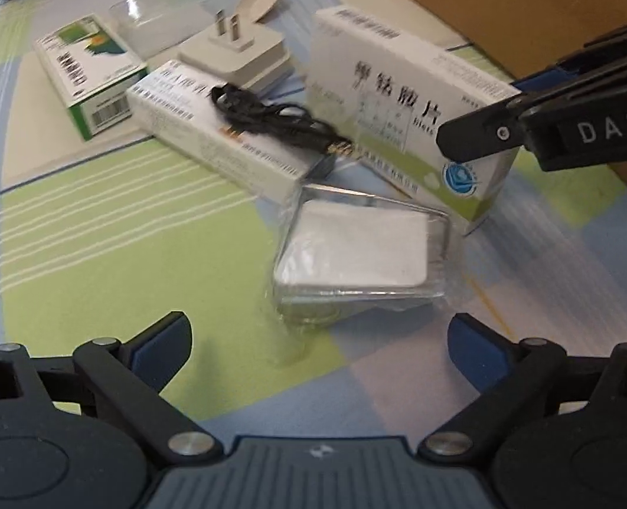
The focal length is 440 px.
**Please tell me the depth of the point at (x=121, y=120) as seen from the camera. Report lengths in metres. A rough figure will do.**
The depth is 0.27 m.

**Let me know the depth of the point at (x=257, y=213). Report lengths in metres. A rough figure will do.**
It's about 0.23 m away.

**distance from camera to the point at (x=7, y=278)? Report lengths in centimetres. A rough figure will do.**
About 21 cm.

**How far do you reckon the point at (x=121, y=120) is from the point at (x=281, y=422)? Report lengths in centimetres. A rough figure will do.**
About 22 cm apart.

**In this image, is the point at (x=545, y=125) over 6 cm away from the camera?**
Yes.

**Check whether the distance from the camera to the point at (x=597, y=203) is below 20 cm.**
No.

